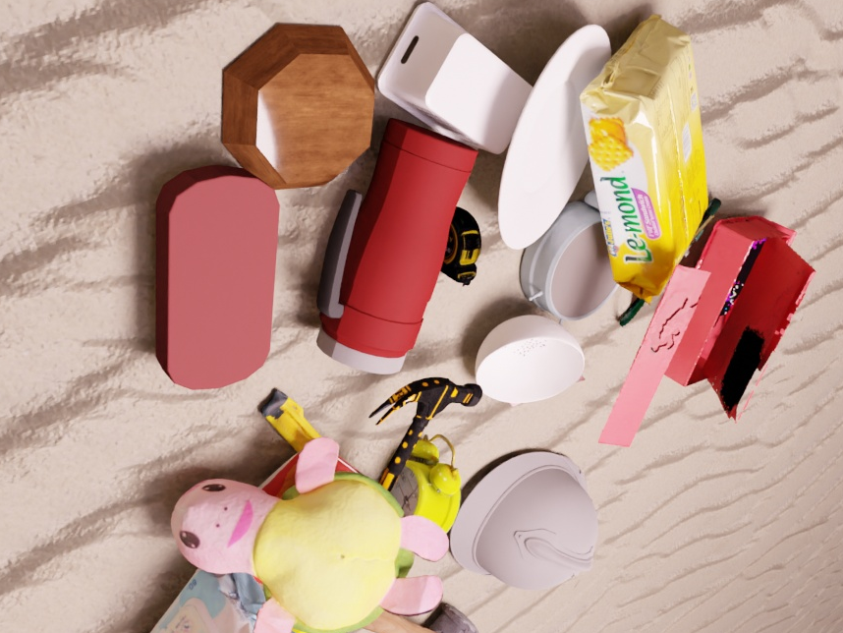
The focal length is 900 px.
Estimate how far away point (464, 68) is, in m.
0.719
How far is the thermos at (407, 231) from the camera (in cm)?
74.3
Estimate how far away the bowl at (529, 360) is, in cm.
94.0
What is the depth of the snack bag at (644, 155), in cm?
88.3
